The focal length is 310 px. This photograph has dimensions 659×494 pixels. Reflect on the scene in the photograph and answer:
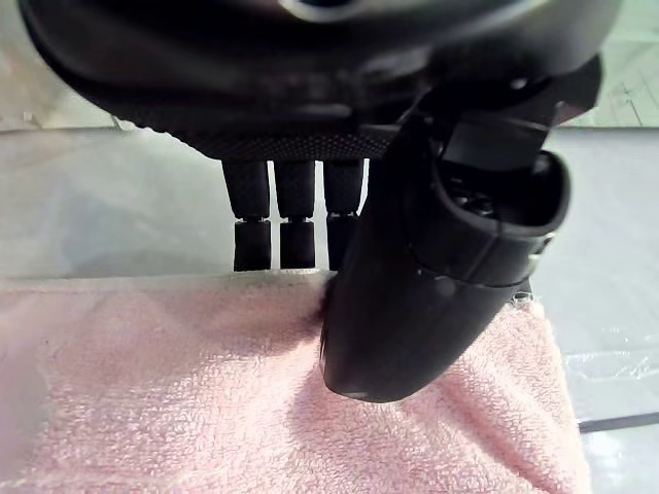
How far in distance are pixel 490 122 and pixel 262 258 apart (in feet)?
0.319

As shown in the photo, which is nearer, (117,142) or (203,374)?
(203,374)

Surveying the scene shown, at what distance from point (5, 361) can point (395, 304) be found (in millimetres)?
139

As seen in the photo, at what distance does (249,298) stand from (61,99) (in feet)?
0.683

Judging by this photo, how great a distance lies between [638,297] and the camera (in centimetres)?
20.9

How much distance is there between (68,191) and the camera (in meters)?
0.209

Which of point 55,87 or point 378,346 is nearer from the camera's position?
point 378,346

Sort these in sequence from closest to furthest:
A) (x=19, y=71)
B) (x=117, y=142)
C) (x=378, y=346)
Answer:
(x=378, y=346) → (x=19, y=71) → (x=117, y=142)

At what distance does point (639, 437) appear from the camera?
0.176 metres

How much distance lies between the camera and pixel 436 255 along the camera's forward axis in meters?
0.054

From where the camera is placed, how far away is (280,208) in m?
0.129

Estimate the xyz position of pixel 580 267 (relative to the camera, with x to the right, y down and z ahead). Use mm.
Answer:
(162, 5, 214)

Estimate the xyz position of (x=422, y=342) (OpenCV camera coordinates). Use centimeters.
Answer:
(1.7, 1.7, 6.6)

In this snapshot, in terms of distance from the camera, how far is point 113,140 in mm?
225

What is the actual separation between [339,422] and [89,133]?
26.5 centimetres

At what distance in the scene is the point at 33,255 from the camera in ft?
0.633

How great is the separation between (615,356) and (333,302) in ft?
0.692

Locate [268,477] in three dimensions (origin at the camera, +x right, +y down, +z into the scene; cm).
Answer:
(-2.2, 6.2, 9.0)

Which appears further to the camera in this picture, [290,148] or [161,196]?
[161,196]

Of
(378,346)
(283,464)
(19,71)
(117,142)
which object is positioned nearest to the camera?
(378,346)

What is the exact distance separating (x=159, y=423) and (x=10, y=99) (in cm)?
23.4

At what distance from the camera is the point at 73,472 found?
0.298ft

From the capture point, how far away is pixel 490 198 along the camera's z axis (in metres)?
0.052
